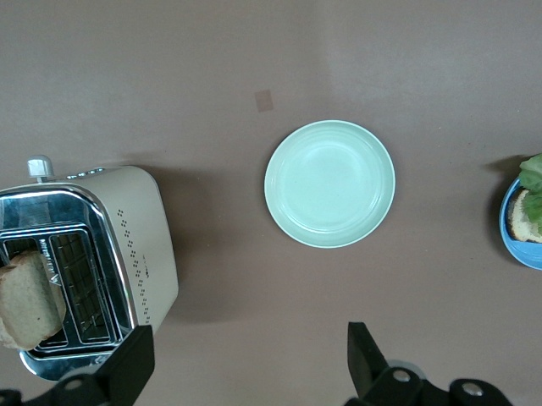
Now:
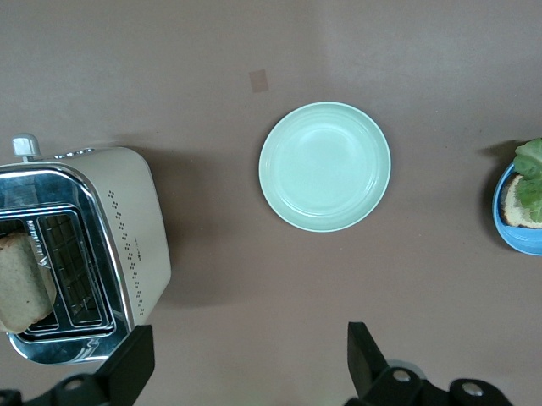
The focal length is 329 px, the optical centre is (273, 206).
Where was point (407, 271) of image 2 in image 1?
[415, 286]
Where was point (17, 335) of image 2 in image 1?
[27, 352]
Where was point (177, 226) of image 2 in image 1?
[184, 242]
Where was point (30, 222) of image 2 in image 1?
[42, 240]
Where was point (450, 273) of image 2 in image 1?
[459, 289]
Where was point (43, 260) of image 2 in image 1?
[54, 277]
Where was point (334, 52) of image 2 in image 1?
[337, 72]
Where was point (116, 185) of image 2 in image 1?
[125, 204]
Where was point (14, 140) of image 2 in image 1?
[29, 162]
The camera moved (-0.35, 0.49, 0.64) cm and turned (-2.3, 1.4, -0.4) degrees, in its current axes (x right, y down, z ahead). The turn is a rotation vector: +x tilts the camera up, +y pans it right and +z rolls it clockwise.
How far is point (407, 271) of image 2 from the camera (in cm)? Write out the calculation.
Match in image 1: (415, 286)
Lens distortion: small
Corrected for the turn = (415, 286) rotated by (2.3, -1.4, 0.4) degrees = (404, 272)
Shift in x = 404 - 407 = -3 px, too small to triangulate
Depth ≈ 57.2 cm
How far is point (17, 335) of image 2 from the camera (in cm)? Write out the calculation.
Match in image 1: (27, 352)
Lens distortion: small
Corrected for the turn = (27, 352) rotated by (2.3, -1.4, 0.4) degrees = (18, 337)
Shift in y = 337 - 335 = 2 px, too small to triangulate
Depth ≈ 38.2 cm
